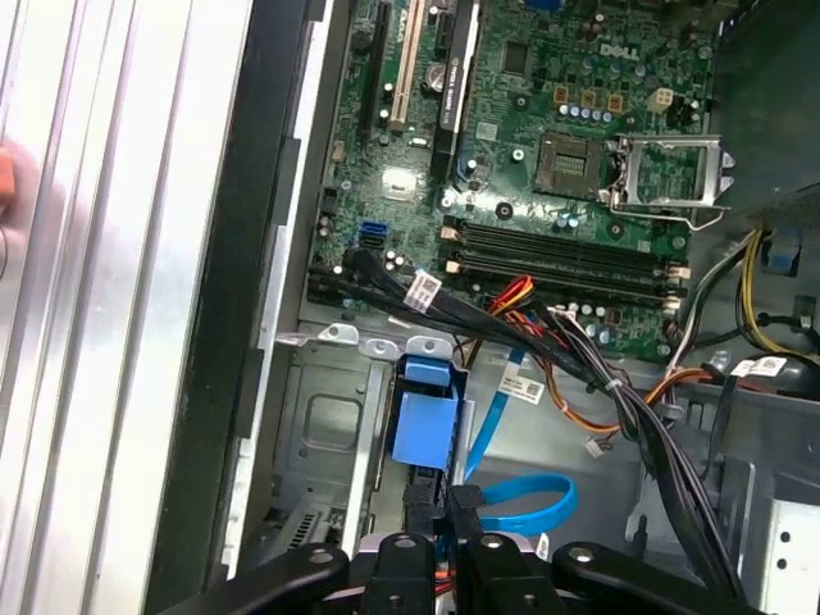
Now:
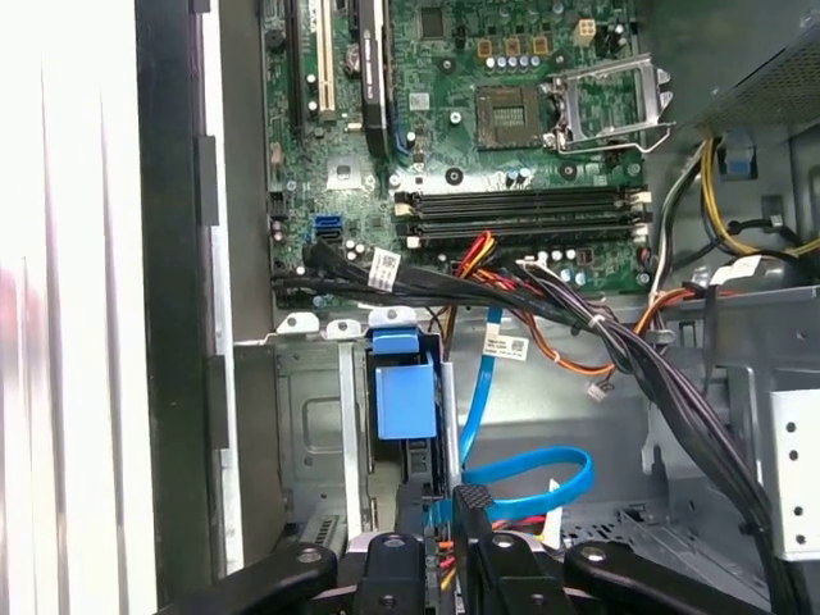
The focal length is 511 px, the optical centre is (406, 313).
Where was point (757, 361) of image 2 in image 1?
[761, 460]
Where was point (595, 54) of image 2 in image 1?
[665, 123]
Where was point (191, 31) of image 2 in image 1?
[300, 37]
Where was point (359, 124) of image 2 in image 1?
[424, 141]
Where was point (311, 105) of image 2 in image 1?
[383, 113]
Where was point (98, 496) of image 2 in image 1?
[94, 441]
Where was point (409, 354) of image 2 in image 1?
[437, 386]
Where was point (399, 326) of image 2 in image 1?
[433, 357]
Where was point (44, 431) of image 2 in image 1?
[57, 366]
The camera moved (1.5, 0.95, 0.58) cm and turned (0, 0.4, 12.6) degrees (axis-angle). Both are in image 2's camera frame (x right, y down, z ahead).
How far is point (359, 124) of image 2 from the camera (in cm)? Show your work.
Same point in image 1: (424, 141)
Lens distortion: small
Without the rotation = (424, 141) rotated by (0, -0.4, -12.6) degrees = (383, 142)
Disparity in x = 383 - 359 = 24 px
Pixels from centre = 383 - 406 = -23 px
Depth = (focal length * move right - pixels from centre * move ahead) / disparity = (511 * 1.5 - (-23) * 0.58) / 24 = (766.5 - (-13.34)) / 24 = 779.84 / 24 = 32.5 cm
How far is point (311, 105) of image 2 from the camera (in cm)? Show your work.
Same point in image 1: (383, 113)
Lens distortion: small
Without the rotation = (383, 113) rotated by (0, -0.4, -12.6) degrees = (336, 123)
Disparity in x = 336 - 311 = 25 px
Pixels from centre = 336 - 406 = -70 px
Depth = (focal length * move right - pixels from centre * move ahead) / disparity = (511 * 1.5 - (-70) * 0.58) / 25 = (766.5 - (-40.6)) / 25 = 807.1 / 25 = 32.3 cm
